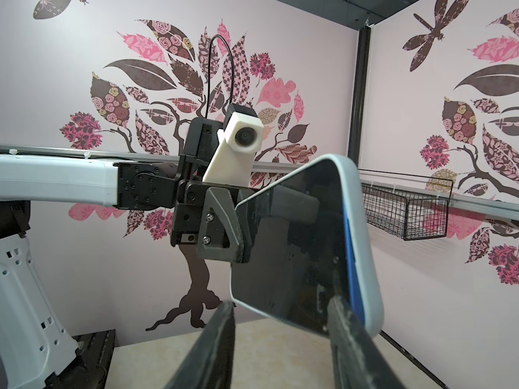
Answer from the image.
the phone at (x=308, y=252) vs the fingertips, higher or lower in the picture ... higher
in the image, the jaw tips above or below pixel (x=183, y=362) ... above
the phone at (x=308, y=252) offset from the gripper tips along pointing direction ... 3 cm
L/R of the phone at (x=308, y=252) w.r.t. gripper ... right
